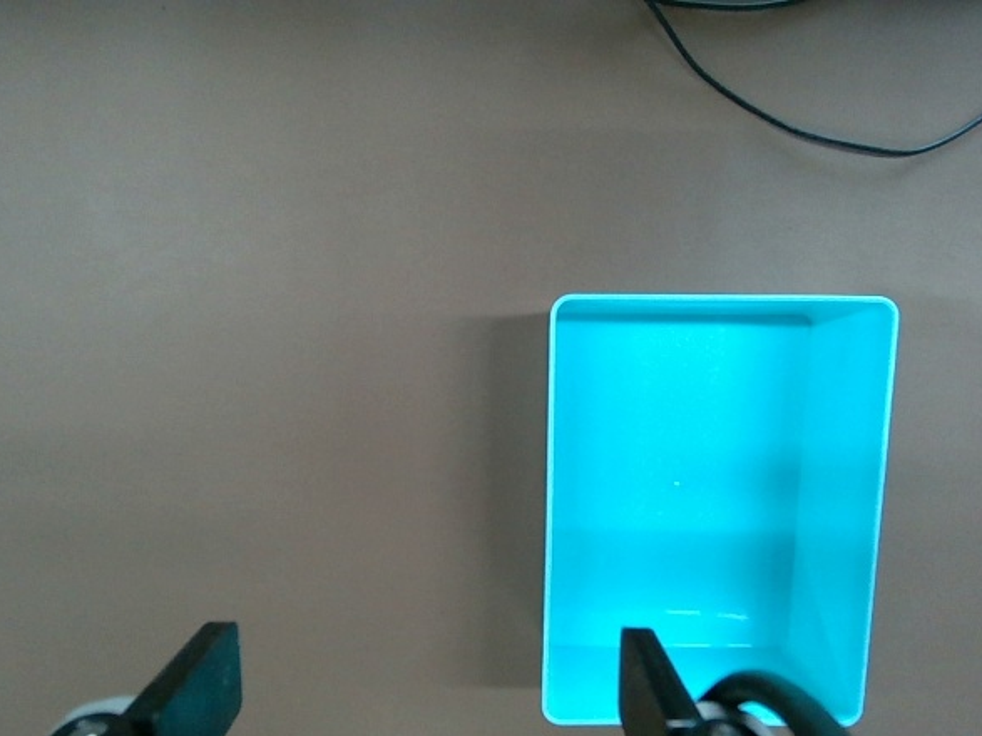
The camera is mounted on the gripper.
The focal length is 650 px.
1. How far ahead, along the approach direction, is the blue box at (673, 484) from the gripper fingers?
Roughly 39.2 cm.
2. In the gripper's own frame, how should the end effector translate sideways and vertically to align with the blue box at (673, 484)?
Right by 18.4 cm, then down by 5.6 cm.
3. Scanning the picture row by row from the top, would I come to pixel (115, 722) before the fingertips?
No.
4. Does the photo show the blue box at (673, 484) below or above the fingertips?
Above.
